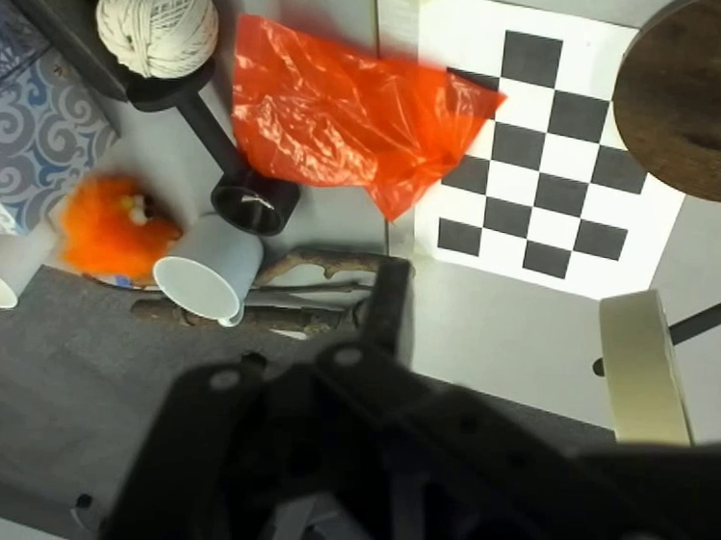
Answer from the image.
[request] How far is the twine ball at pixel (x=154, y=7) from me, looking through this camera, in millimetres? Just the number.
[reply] 485
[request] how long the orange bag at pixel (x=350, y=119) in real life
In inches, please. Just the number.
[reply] 7.3
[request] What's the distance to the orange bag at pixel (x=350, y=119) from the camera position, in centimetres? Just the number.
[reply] 54.9
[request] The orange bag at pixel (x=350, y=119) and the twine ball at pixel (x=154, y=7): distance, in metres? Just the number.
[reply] 0.157
